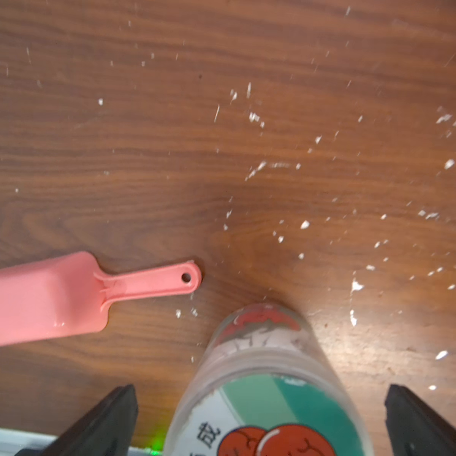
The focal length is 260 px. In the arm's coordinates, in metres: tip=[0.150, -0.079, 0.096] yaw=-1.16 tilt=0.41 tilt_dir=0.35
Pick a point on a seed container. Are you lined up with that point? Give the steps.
Seed container: at (266, 394)
Where the gripper would land: (253, 393)
Gap right in the picture ≈ 0.005 m
Gap up in the picture ≈ 0.003 m
Picture right, in the arm's axes = (cos(yaw), sin(yaw)) = (cos(-1.16), sin(-1.16)) = (0.399, -0.917)
Picture up, in the arm's axes = (-sin(yaw), cos(yaw)) = (0.917, 0.399)
Move = gap right · picture right + gap up · picture up = 0.005 · (0.399, -0.917) + 0.003 · (0.917, 0.399) = (0.005, -0.003) m
Target = tip + move = (0.150, -0.079) + (0.005, -0.003) = (0.155, -0.082) m
Length of the move = √(0.005² + (-0.003)²) = 0.006 m
Lined up (within 0.02 m)? 0.006 < 0.02, so yes
